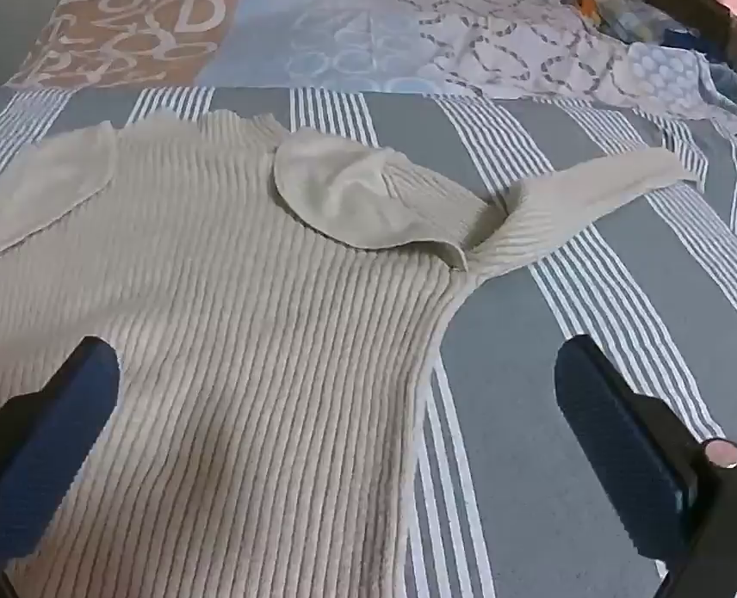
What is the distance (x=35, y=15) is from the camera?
201.2cm

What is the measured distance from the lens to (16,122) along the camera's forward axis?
1.540ft

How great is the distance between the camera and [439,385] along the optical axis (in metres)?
0.306

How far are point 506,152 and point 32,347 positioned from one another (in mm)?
461

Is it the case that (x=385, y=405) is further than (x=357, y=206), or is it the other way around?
(x=357, y=206)

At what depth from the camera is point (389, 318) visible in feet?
1.078

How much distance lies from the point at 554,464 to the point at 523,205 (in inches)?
7.73

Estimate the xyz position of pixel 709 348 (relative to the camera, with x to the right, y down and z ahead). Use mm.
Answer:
(254, 49, 340)

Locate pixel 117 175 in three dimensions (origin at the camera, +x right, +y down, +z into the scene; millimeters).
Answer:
(-216, -101, 412)

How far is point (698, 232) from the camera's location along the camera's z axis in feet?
1.472

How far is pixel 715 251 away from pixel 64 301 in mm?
542

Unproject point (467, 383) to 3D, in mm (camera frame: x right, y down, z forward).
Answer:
(58, 51, 308)

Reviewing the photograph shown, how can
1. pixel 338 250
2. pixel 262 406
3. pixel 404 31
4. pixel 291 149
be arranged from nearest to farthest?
pixel 262 406, pixel 338 250, pixel 291 149, pixel 404 31

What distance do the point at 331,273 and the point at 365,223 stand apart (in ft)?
0.188

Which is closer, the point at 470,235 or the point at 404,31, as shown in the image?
the point at 470,235

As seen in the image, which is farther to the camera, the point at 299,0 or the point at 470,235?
the point at 299,0

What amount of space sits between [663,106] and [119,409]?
4.354 ft

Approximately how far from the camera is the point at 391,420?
27.5 cm

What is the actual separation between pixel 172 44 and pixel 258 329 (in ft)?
3.628

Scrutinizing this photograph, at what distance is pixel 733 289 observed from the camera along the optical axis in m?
0.391

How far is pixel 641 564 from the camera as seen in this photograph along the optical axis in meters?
0.225

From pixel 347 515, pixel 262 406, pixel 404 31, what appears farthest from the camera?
pixel 404 31

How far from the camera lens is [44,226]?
1.150 ft
